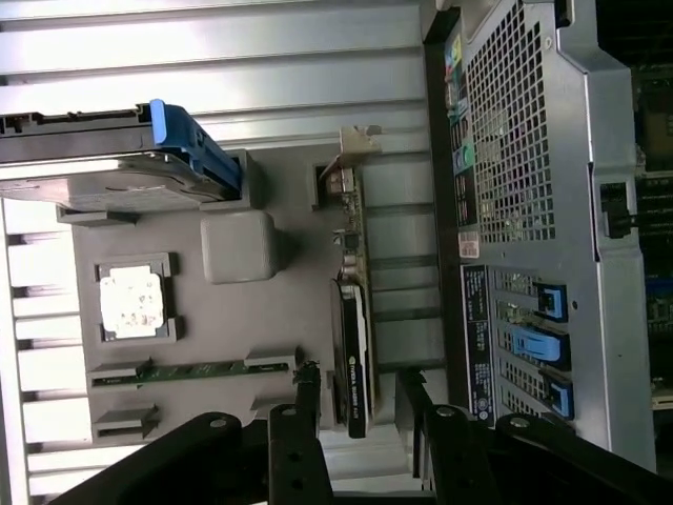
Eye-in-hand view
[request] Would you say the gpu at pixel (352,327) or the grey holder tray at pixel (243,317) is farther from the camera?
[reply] the grey holder tray
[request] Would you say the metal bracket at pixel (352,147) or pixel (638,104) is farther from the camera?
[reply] pixel (638,104)
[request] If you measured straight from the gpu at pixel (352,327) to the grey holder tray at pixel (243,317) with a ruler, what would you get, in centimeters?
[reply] ~10.7 centimeters
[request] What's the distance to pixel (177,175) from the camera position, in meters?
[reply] ~0.185 meters
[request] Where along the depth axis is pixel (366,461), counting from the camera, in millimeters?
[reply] ~318 millimeters
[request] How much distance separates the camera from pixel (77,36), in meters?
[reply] ~0.308 meters
